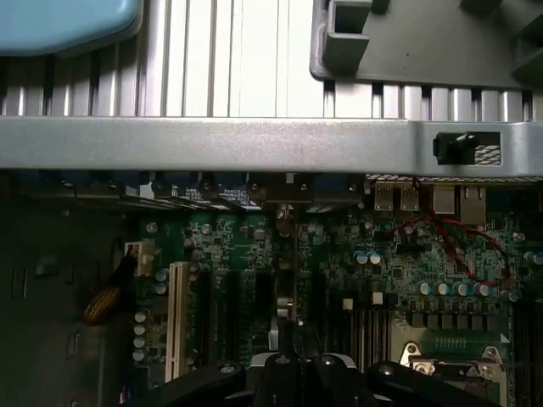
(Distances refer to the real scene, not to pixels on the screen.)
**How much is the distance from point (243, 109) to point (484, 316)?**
238 mm

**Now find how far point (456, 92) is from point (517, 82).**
47 mm

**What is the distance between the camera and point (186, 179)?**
131 mm

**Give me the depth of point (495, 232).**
241 mm

